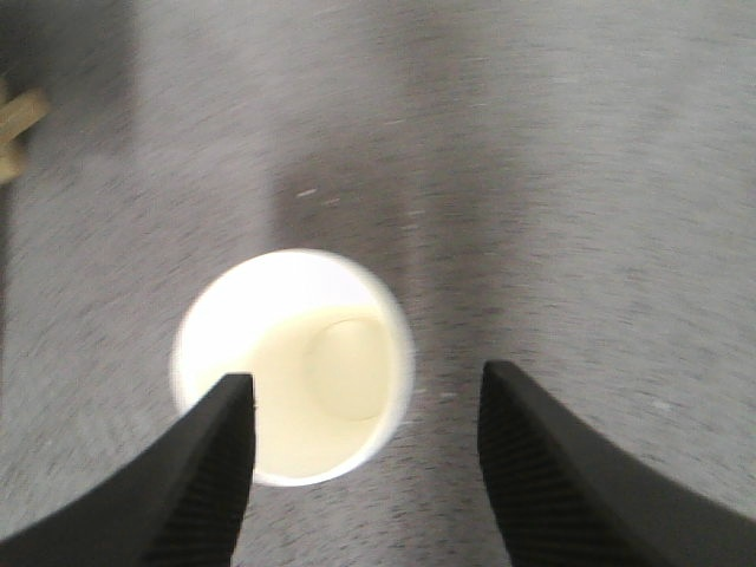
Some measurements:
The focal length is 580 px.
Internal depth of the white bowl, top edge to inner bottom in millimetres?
121
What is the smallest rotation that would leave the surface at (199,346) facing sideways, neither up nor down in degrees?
8
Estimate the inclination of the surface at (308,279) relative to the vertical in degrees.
5
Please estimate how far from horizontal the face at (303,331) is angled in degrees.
86
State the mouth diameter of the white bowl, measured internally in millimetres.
85
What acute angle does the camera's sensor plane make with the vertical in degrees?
75
